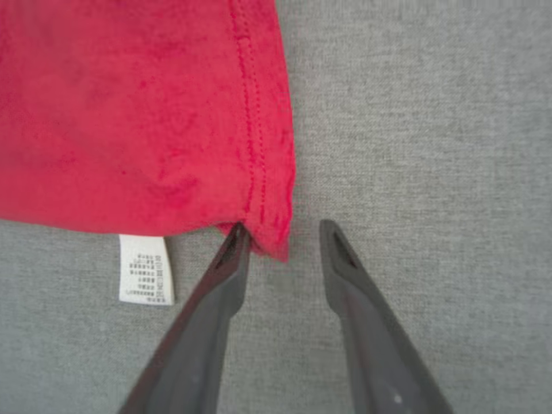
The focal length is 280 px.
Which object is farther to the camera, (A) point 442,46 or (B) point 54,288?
(B) point 54,288

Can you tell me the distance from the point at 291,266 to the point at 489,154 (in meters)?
0.083

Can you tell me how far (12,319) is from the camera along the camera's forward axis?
0.132m

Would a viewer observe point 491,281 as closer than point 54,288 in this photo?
Yes

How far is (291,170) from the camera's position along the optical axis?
113 millimetres

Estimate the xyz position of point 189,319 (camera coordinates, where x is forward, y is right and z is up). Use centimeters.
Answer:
(7.0, -2.1, -2.8)

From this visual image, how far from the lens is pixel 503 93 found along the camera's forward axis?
0.103m

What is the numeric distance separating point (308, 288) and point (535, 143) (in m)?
0.098

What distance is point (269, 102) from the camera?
116mm

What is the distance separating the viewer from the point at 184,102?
121mm

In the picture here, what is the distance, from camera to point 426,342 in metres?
0.102

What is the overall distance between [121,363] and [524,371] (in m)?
0.157

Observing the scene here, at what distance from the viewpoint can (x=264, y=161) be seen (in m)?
0.115

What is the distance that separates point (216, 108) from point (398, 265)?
96 millimetres

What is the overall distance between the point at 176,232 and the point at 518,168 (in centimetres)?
13.2

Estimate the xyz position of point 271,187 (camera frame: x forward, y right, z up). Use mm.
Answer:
(113, -2, 8)

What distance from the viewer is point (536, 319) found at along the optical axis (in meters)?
0.095

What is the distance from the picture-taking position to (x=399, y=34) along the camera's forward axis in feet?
0.363

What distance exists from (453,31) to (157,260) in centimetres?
15.0

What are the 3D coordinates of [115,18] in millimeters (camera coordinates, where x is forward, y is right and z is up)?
(122, -71, 84)
